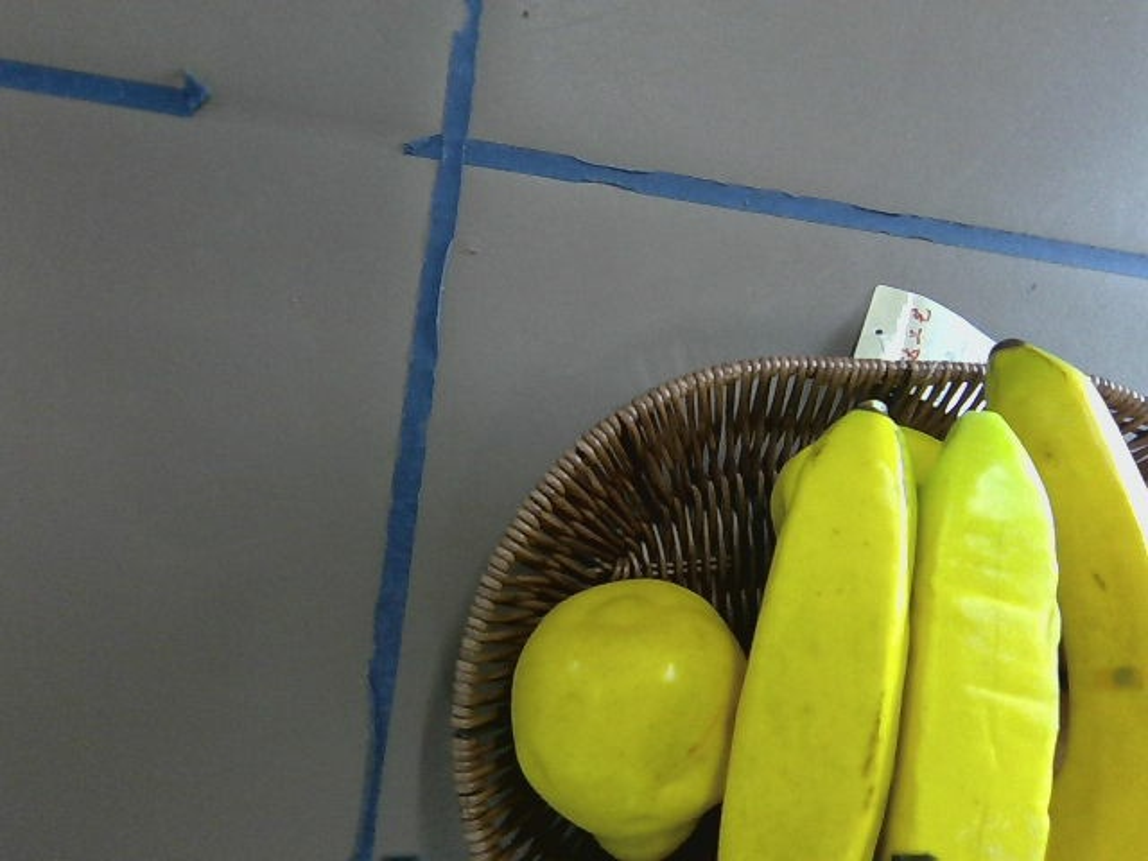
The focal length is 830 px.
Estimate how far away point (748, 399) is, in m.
0.279
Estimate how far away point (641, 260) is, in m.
0.315
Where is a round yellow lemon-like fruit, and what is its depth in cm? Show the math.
Pixel: (628, 673)
Edge pixels: (512, 697), (731, 735)
Span in pixels = √((731 − 512)² + (735 − 697)²) = 222 px
True span ≈ 6.2 cm
Distance from the camera = focal length × true span ÷ span in pixels = 830 × 6.2 ÷ 222 = 23.2 cm
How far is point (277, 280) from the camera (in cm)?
29.1
